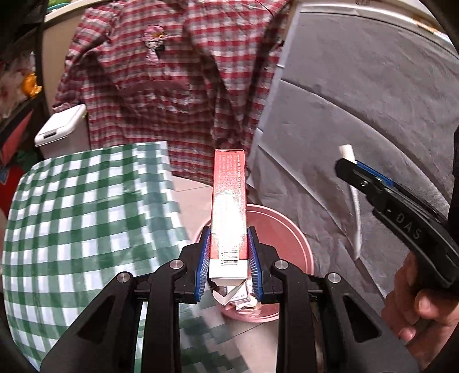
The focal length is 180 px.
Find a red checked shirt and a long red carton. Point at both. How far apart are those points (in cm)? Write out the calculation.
Red checked shirt: pixel (184, 73), depth ~ 47.4 cm
Long red carton: pixel (228, 228), depth ~ 12.0 cm
Offset across the image ~ 42.4 cm
Depth offset = 47.4 - 12.0 = 35.4 cm
Distance = sqrt(offset across the image**2 + depth offset**2) = sqrt(42.4**2 + 35.4**2) = 55.2 cm
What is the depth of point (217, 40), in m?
0.346
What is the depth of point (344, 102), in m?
0.235
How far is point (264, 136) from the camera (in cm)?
45.4
